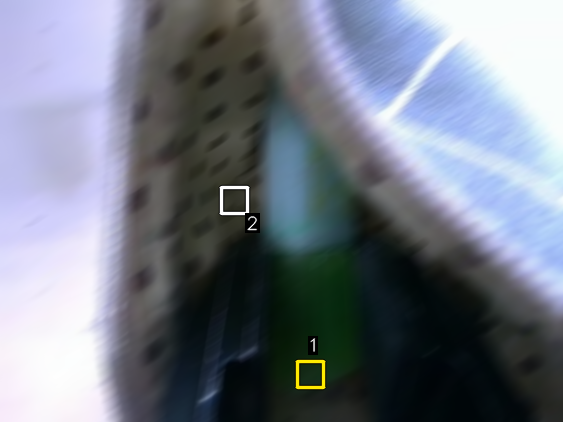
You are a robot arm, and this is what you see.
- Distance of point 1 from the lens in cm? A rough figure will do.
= 8
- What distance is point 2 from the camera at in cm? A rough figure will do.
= 9
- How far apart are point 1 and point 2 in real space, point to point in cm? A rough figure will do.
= 5
